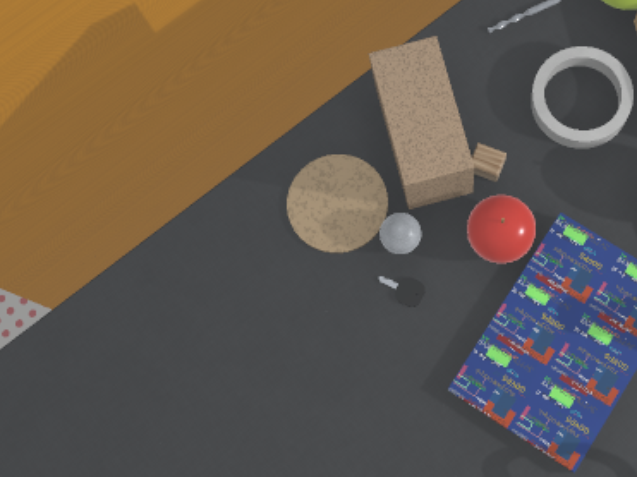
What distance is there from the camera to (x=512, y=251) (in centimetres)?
99.5

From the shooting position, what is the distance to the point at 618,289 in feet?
3.312

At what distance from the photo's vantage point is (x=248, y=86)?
158.2cm

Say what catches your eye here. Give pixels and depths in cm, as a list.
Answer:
- book (567,342): 100.5 cm
- box (423,122): 98.4 cm

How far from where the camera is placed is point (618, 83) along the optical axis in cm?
104.4

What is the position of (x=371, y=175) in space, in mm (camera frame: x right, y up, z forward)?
(53, 62, 1072)

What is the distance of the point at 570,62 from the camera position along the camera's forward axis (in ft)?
3.487

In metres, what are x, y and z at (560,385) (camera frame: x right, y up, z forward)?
(0.224, -0.136, 0.998)

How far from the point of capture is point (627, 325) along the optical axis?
1.002 metres

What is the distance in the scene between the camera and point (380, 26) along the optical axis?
1.713 m

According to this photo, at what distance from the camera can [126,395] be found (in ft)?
3.481
